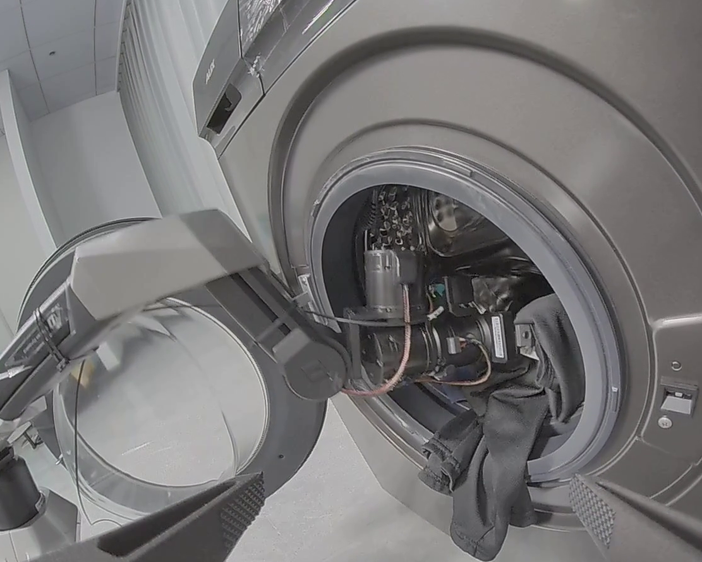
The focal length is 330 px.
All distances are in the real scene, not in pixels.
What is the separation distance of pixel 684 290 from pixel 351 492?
0.782 meters

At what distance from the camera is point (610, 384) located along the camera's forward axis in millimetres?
146

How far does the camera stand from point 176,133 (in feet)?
7.074

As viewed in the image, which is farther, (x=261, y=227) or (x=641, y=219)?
(x=261, y=227)

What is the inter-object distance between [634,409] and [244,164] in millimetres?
439

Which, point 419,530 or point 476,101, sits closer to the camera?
point 476,101

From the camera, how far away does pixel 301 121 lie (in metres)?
0.270

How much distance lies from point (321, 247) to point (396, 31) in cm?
21.2

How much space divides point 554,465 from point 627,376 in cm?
12.2

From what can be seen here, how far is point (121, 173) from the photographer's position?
11.271 ft

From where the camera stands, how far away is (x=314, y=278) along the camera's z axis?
0.381 metres

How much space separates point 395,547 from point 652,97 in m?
0.724

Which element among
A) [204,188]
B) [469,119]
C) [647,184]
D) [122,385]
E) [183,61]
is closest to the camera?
[647,184]

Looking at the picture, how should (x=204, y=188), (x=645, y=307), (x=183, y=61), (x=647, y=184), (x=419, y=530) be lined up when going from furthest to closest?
(x=204, y=188)
(x=183, y=61)
(x=419, y=530)
(x=645, y=307)
(x=647, y=184)

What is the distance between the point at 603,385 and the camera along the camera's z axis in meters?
0.149

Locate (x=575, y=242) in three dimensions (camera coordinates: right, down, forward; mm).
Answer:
(111, -22, 140)

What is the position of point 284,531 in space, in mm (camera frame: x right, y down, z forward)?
(-177, 572, 641)

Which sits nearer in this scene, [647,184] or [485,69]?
[647,184]

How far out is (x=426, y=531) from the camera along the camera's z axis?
0.517m

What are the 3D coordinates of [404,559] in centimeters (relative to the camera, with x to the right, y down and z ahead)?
(8.0, 51.5, 47.8)

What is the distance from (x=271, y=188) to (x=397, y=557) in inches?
25.57

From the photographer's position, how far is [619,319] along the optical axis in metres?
0.134

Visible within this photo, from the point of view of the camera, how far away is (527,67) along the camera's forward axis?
11.8 cm
